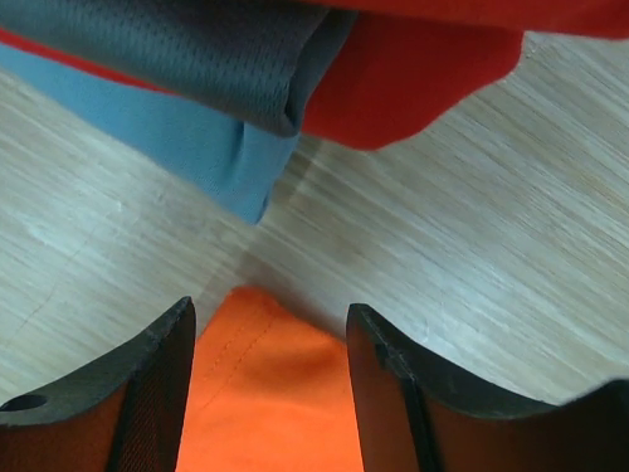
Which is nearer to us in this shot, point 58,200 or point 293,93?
point 293,93
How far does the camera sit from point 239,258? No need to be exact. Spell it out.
seventeen centimetres
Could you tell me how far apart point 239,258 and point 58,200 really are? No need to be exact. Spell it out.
seven centimetres
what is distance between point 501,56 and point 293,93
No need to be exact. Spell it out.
four centimetres
